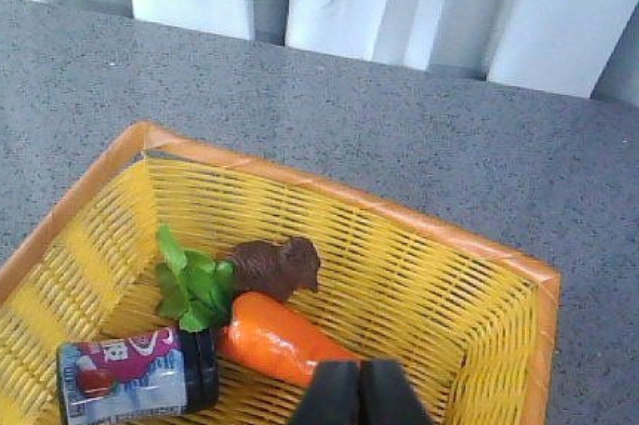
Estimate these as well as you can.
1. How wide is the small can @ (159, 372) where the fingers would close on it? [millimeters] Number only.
42
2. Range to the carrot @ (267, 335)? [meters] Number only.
0.400
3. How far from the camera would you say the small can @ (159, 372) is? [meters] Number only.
0.379
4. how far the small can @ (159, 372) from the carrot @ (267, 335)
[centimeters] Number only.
6.0
